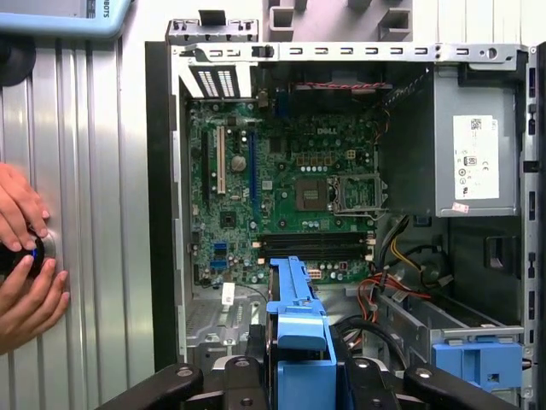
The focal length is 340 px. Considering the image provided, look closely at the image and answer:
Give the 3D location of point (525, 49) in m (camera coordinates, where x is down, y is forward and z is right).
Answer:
(-0.144, 0.301, 0.228)

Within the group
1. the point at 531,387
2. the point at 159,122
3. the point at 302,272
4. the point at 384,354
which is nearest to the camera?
the point at 302,272

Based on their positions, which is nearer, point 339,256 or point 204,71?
point 204,71

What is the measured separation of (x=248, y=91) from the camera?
40.7 cm

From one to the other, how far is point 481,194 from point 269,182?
24.0cm

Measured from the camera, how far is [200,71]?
34.0cm

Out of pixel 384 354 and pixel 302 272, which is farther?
pixel 384 354

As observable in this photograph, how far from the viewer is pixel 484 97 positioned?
31.0 cm

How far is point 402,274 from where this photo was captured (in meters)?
0.46

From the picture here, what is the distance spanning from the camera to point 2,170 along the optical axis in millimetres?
421

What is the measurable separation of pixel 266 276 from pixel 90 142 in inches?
11.69

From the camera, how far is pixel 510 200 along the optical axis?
31.3cm

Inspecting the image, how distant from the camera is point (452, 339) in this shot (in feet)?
1.02

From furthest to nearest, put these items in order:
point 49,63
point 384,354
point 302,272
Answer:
point 49,63
point 384,354
point 302,272

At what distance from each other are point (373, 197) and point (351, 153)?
2.57 inches

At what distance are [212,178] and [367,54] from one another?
0.778 ft

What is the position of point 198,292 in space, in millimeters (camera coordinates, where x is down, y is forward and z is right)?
(111, 449, -100)

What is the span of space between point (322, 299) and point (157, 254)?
257 millimetres

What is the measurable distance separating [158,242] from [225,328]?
0.388 feet

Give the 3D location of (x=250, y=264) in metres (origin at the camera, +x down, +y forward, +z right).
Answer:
(0.072, 0.444, -0.030)

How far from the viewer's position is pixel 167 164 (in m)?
0.29

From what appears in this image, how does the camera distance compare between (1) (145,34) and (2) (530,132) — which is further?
(1) (145,34)

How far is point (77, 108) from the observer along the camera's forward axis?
0.45 metres
